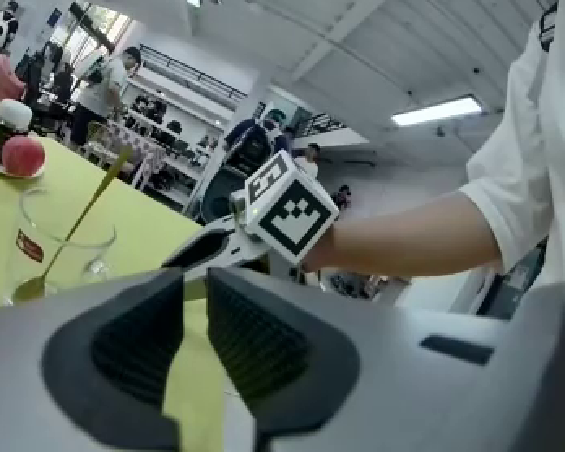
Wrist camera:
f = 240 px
depth to the surface at (388, 82) (m) ... 2.79
estimated depth of the surface at (215, 21) (m) ... 2.77
the surface at (70, 160) depth from viewpoint (m) ... 0.45
